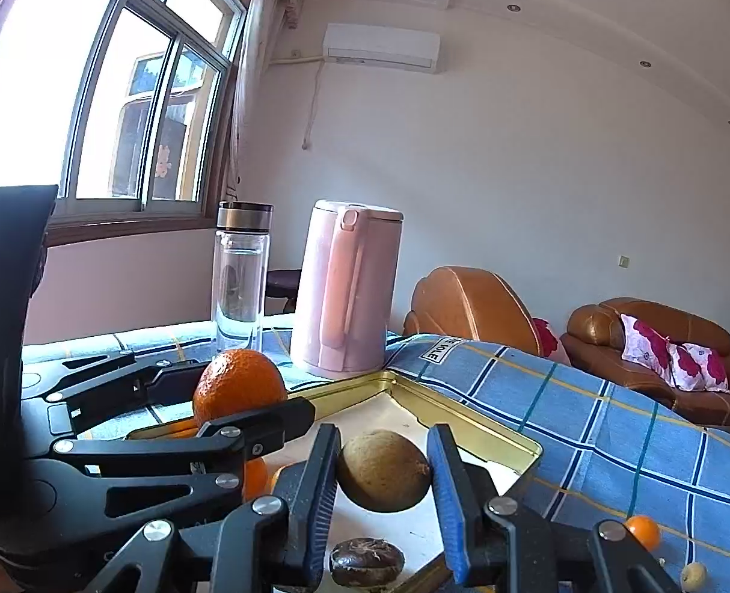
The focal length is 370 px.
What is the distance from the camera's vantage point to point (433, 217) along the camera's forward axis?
8.089 ft

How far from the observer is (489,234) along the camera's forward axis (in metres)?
2.453

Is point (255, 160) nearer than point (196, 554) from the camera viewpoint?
No

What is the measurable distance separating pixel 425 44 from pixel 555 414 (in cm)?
253.2

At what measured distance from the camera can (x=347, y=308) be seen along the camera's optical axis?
0.412 metres

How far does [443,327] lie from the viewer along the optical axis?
5.092ft

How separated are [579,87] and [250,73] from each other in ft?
7.730

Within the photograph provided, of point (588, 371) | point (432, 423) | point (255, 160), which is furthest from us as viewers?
point (255, 160)

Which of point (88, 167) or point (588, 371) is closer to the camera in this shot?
point (88, 167)

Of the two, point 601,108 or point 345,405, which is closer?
point 345,405

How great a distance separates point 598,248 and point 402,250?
1.503 meters

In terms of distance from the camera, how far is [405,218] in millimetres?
2486

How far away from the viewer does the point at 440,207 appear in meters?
2.450

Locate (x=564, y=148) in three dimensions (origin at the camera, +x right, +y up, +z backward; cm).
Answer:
(144.4, 114.0, -228.6)

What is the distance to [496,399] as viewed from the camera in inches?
16.60

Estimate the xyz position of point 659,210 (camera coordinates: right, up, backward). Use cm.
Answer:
(239.1, 79.6, -227.1)

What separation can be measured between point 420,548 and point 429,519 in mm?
33

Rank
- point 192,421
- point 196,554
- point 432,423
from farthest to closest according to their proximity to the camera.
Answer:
point 432,423, point 192,421, point 196,554

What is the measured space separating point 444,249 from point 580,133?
143.4 centimetres

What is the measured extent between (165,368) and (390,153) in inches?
97.82

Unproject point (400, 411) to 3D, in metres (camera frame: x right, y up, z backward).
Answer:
(0.038, -0.123, -0.382)

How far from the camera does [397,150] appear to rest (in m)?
2.399

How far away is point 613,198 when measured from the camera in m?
2.311
